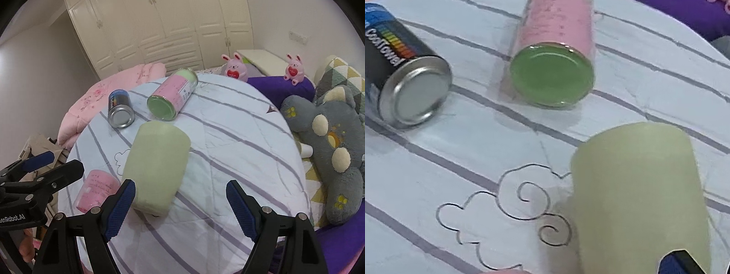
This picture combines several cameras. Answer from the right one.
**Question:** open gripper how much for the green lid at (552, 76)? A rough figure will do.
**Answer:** 6 cm

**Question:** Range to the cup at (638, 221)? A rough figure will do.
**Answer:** 17 cm

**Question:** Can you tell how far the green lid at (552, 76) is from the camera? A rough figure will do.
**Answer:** 28 cm

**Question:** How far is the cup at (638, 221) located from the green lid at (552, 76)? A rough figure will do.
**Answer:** 14 cm

